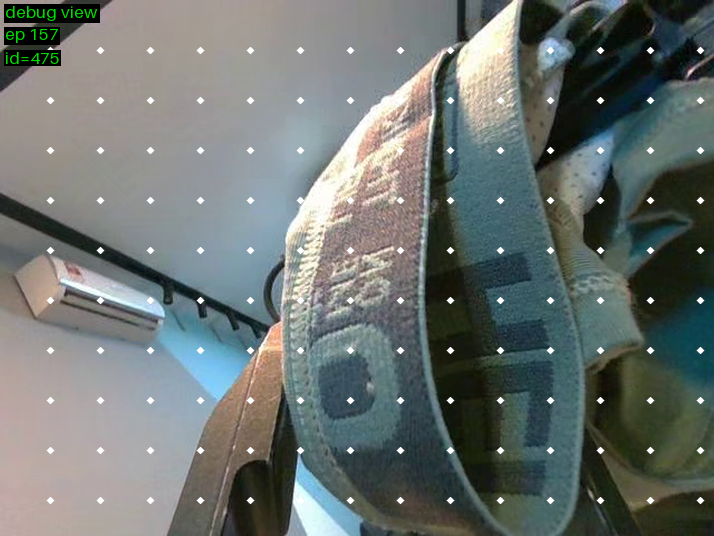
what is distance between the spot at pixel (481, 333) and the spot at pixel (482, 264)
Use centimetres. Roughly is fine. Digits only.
1

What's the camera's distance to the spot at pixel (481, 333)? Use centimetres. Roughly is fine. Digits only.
7

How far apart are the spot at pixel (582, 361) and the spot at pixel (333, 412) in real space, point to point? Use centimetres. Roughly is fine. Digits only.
4

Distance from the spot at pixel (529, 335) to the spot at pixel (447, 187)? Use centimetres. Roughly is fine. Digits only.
3

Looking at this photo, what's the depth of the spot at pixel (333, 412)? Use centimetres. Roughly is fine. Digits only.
6

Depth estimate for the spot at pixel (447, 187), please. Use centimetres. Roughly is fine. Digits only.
7

